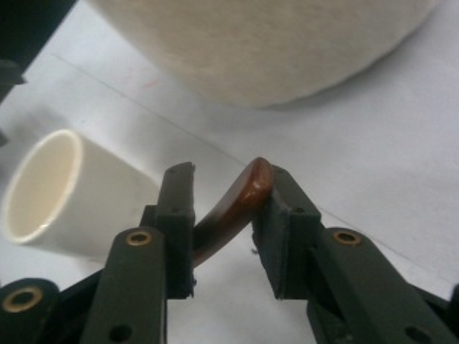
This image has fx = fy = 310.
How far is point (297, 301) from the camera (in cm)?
13.3
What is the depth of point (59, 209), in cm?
13.9
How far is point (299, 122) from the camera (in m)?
0.167
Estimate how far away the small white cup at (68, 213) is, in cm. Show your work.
True span ~ 5.6 cm
Edge pixels: (46, 248), (108, 152)
Apparent span = sqrt((108 - 46)**2 + (248 - 152)**2) = 114 px
Distance = focal length * true span / apparent span = 310 * 5.6 / 114 = 15.2 cm
